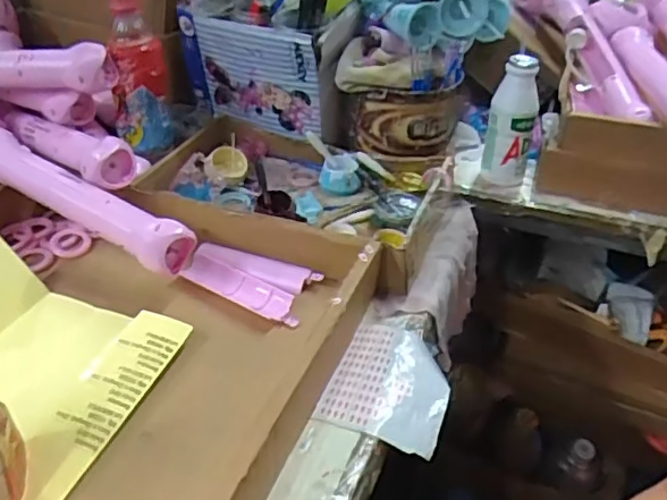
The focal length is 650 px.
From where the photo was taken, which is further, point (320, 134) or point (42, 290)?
point (320, 134)

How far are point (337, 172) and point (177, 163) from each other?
0.172 metres

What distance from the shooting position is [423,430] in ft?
1.570

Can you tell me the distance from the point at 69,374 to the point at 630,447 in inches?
35.26

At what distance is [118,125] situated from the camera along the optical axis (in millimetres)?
681

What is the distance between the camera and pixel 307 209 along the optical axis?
667mm

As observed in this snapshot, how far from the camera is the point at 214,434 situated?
17.87 inches

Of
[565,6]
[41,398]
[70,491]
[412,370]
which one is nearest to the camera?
[70,491]

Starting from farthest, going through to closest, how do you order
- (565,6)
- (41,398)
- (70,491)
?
(565,6) > (41,398) > (70,491)

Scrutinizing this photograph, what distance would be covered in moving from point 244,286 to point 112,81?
25.7 cm

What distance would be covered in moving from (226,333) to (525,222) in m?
0.389

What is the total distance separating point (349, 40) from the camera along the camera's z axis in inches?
27.60

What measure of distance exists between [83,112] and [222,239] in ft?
0.672

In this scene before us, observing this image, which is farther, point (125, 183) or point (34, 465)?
point (125, 183)

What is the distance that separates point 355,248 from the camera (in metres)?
0.573

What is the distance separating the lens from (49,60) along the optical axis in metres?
0.610

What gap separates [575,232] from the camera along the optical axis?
0.739 meters

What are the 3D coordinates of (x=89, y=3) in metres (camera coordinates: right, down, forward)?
(-0.290, -0.292, 0.741)

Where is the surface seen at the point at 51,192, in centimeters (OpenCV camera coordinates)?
(-25.4, -5.2, 57.6)

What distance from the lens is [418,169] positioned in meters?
0.731

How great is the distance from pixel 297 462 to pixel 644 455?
857 millimetres

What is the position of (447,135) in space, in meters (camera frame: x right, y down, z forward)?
(0.131, -0.132, 0.737)

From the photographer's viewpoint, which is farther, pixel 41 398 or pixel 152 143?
pixel 152 143
